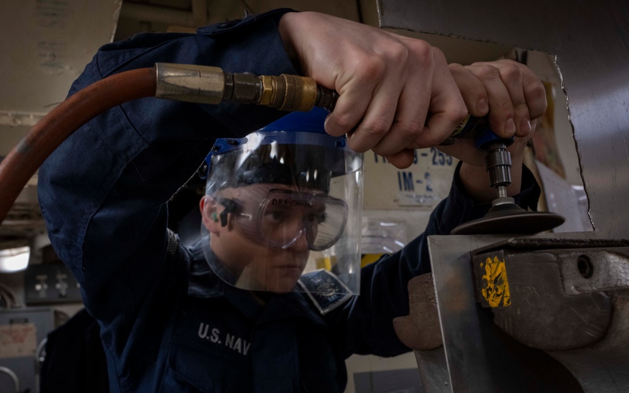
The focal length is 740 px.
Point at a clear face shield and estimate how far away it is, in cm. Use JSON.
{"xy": [286, 211], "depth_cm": 90.2}
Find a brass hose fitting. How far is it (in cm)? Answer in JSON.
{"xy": [241, 88], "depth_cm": 45.3}
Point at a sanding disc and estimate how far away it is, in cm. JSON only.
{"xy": [511, 222], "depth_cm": 48.1}
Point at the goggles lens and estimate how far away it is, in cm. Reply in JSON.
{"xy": [289, 218], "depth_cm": 90.5}
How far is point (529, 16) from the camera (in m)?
0.606
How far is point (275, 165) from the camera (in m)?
0.897
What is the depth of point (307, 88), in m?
0.469
